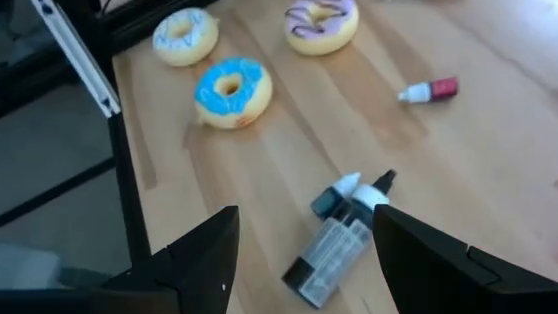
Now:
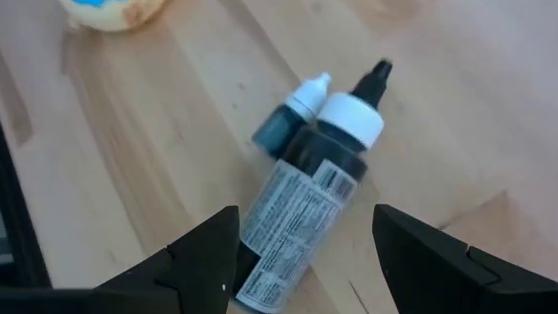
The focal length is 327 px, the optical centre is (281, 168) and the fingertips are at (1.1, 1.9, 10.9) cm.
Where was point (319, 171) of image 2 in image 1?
[352, 225]
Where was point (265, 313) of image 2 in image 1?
[315, 305]
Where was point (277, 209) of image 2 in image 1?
[327, 243]
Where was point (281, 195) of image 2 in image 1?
[330, 236]
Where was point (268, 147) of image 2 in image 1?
[320, 210]
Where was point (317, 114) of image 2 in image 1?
[351, 195]
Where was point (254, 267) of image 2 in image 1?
[311, 274]
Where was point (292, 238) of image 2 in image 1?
[334, 261]
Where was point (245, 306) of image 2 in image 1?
[304, 297]
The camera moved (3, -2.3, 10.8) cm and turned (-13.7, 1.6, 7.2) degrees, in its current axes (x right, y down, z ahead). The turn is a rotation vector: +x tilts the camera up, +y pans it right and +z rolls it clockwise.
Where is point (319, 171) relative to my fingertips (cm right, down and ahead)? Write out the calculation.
Same point in image 1: (352, 225)
Lens distortion: small
Corrected for the turn = (352, 225) rotated by (13.7, -1.6, -7.2) degrees = (343, 138)
Disparity in y = 138 − 171 = -33 px
Pixels from centre = 138 − 168 = -30 px
Depth = (focal length × move down − pixels from centre × move ahead) / disparity = (327 × (-2.3) − (-30) × 10.8) / (-33) = (-752.1 − (-324)) / (-33) = -428.1 / (-33) = 13.0 cm
Right of the camera = (x − centre x) × depth / focal length = (319 − 281) × 13.0 / 327 = 1.5 cm
Down from the camera = (y − centre y) × depth / focal length = (171 − 168) × 13.0 / 327 = 0.1 cm
From the fingertips = (right, down, depth) − fingertips = (1.5, 0.1, 13.0) − (1.1, 1.9, 10.9) = (0.4, -1.8, 2.1) cm
Would closing now pinch that exact spot? no
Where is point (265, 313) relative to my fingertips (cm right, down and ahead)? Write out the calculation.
Same point in image 1: (315, 305)
Lens distortion: small
Corrected for the turn = (315, 305) rotated by (13.7, -1.6, -7.2) degrees = (315, 216)
Disparity in y = 216 − 313 = -97 px
Pixels from centre = 216 − 168 = 48 px
Depth = (focal length × move down − pixels from centre × move ahead) / disparity = (327 × (-2.3) − 48 × 10.8) / (-97) = (-752.1 − 518.4) / (-97) = -1270.5 / (-97) = 13.1 cm
Right of the camera = (x − centre x) × depth / focal length = (265 − 281) × 13.1 / 327 = -0.6 cm
Down from the camera = (y − centre y) × depth / focal length = (313 − 168) × 13.1 / 327 = 5.8 cm
From the fingertips = (right, down, depth) − fingertips = (-0.6, 5.8, 13.1) − (1.1, 1.9, 10.9) = (-1.7, 3.9, 2.2) cm
Would closing now pinch that exact spot? no
